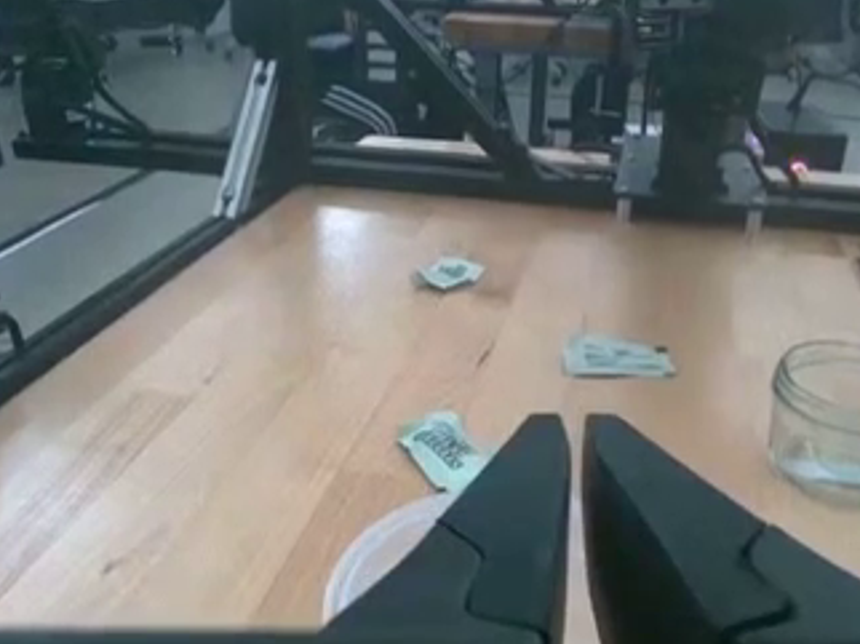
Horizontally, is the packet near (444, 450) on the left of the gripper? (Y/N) Y
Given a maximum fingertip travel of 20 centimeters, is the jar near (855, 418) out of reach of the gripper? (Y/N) Y
